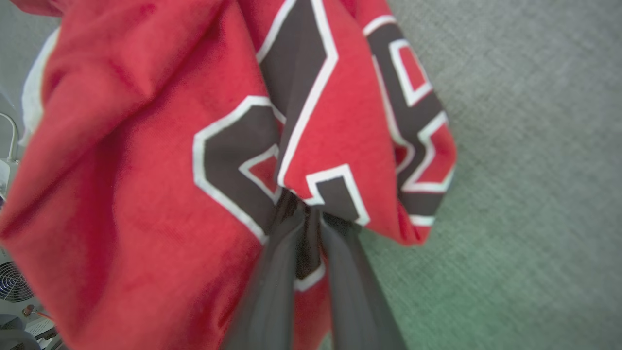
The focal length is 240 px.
Camera-to-spot at pixel (469, 167) range?

Approx. 7 cm.

Quick one: depth of the spot at pixel (511, 197)?

Approx. 7 cm.

Give the 3D distance separating the spot at pixel (501, 224) and the spot at pixel (558, 102).

Approx. 4 cm.

